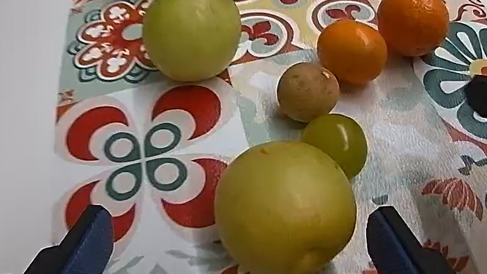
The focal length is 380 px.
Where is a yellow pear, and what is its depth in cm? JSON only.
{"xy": [284, 209], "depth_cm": 10.9}
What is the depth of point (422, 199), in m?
0.149
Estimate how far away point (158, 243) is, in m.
0.148
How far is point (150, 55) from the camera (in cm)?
17.5
